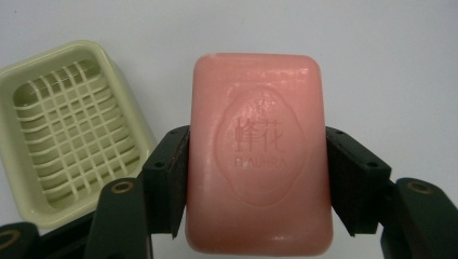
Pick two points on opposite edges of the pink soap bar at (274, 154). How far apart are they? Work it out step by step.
Physical span ≈ 4.9 cm
Opposite edges: (190, 154), (326, 154)
Span in the image = 326 - 190 = 136 px
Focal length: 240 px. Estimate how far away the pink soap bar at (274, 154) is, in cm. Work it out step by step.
Distance = focal length × physical span / span in the image = 240 × 4.9 / 136 = 8.6 cm
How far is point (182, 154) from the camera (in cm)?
8.0
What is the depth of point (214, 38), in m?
0.220
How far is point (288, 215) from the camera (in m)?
0.079
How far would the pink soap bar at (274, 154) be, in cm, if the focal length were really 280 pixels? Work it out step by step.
Distance = focal length × physical span / span in the image = 280 × 4.9 / 136 = 10.1 cm
